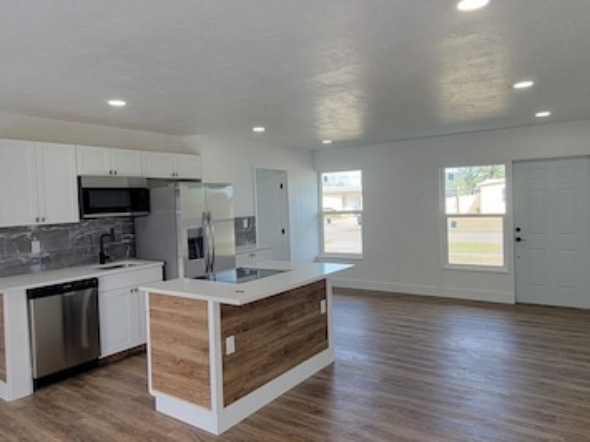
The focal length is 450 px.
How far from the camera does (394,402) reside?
132 inches

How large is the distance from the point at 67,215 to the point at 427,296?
5101mm

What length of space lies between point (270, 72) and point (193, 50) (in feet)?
2.08

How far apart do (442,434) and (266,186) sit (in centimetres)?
512

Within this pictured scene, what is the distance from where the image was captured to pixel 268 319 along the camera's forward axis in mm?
3387

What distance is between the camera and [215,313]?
9.59 feet

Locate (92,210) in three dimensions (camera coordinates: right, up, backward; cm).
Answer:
(-206, 11, -446)

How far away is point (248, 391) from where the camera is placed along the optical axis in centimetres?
319

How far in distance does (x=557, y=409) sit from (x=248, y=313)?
2.28 metres

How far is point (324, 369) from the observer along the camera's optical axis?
4021 mm

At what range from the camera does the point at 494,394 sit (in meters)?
3.45

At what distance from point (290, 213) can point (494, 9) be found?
5360 mm

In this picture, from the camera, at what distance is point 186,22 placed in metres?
2.18

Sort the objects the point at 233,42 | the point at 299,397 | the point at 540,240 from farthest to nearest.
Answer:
the point at 540,240 → the point at 299,397 → the point at 233,42

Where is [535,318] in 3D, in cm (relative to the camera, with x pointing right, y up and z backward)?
(294, -119, -552)

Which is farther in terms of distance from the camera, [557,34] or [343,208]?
[343,208]

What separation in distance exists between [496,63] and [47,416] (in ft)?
13.4

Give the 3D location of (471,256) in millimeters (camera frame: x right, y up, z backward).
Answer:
(2571, -522, -6590)

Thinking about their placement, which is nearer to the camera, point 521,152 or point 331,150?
point 521,152

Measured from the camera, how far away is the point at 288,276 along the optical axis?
360 centimetres

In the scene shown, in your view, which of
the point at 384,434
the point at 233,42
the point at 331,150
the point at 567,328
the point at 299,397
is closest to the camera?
the point at 233,42

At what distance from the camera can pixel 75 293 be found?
13.1 ft

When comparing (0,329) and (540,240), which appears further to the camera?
(540,240)
